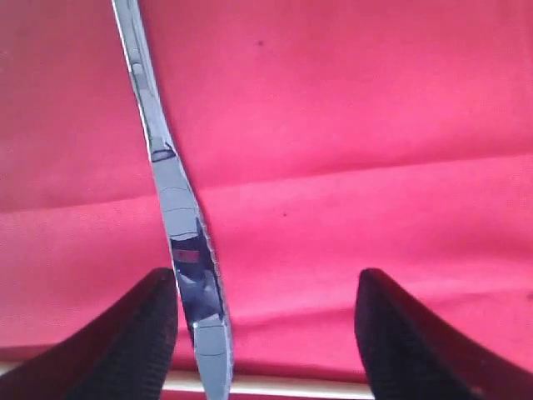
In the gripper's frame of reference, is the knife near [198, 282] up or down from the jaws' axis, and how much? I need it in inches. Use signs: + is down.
0.8
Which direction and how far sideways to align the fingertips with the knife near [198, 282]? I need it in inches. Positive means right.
-1.1
